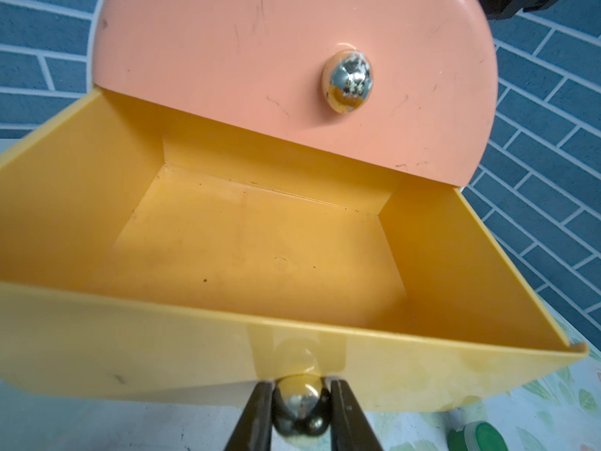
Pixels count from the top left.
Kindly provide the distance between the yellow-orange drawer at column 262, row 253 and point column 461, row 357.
122mm.

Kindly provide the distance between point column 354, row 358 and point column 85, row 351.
88mm.

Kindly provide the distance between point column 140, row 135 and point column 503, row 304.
220mm.

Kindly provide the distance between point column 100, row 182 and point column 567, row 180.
638mm.

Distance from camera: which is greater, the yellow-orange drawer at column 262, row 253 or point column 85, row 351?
The yellow-orange drawer at column 262, row 253.

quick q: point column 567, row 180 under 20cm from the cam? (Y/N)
N.

